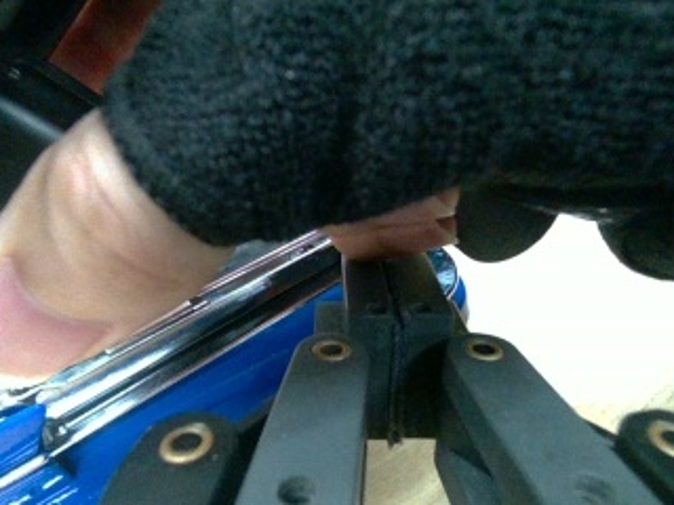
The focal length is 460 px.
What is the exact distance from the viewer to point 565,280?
5.65 inches

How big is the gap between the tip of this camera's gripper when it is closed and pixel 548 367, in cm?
5.3

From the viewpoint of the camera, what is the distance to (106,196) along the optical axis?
1.42 inches

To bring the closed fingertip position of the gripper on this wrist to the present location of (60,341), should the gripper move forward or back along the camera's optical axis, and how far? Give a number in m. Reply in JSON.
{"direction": "back", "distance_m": 0.069}

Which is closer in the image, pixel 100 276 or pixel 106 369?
pixel 100 276

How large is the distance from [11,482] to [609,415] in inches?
5.01

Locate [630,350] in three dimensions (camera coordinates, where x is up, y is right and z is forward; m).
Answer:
(-0.026, 0.079, 0.123)

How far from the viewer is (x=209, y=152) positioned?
33 mm

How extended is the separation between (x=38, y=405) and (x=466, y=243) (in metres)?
0.08

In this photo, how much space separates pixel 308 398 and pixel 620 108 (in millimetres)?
51

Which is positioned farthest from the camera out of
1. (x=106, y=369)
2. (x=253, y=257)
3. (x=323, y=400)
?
(x=253, y=257)

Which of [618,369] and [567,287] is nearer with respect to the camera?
[618,369]

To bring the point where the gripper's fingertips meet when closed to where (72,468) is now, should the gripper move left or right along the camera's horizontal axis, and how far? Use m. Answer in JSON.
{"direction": "left", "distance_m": 0.057}

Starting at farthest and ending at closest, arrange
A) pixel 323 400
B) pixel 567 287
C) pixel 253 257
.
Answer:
pixel 567 287 > pixel 253 257 > pixel 323 400

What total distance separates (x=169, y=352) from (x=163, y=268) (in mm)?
59

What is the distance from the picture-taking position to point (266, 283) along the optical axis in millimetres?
105

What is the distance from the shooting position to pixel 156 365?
0.09 meters

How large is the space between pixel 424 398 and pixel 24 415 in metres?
0.07

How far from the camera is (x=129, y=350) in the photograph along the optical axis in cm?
9.1

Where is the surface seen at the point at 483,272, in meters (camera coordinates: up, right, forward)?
(-0.006, 0.047, 0.147)

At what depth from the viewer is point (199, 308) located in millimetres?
98

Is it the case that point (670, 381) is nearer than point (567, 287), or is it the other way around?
point (670, 381)

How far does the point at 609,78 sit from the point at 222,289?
0.09 meters

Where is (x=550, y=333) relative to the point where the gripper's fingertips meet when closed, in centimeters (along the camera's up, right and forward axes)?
(-1.5, 5.2, 1.5)

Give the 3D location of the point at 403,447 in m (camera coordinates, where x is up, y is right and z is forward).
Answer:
(-0.045, 0.015, 0.105)

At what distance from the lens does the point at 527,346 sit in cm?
12.5

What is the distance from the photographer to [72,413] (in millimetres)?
85
